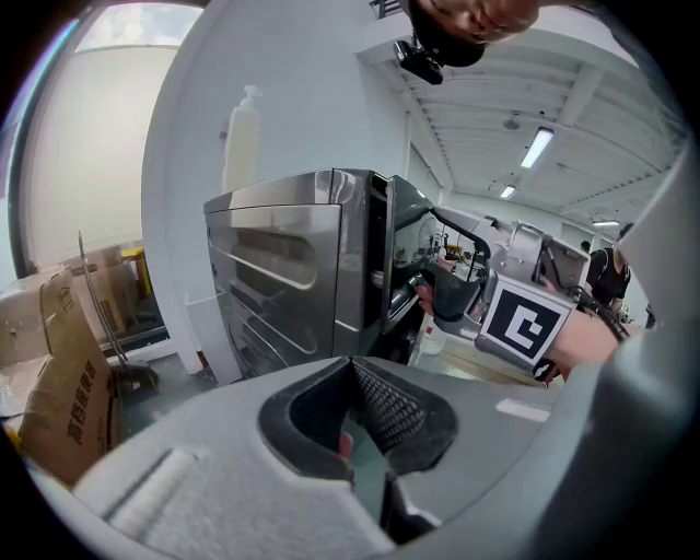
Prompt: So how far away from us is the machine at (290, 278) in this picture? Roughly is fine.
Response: 18 centimetres

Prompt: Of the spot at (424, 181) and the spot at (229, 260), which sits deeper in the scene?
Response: The spot at (424, 181)

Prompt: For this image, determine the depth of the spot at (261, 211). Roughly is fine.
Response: 18 centimetres

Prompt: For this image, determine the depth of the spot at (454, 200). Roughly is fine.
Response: 457 centimetres

